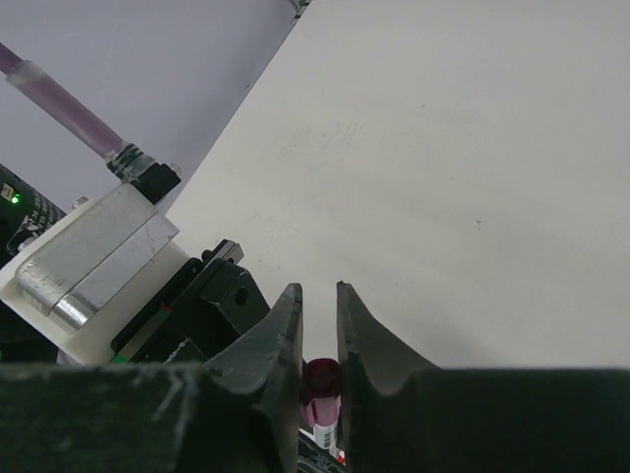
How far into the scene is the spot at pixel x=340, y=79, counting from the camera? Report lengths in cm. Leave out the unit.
61.9
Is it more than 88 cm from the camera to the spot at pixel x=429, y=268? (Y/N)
N
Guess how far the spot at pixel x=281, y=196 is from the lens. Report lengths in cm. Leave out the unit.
57.9
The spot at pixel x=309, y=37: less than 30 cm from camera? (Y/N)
N
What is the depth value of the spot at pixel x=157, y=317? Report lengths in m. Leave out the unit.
0.182
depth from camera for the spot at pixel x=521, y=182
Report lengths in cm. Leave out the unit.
39.6
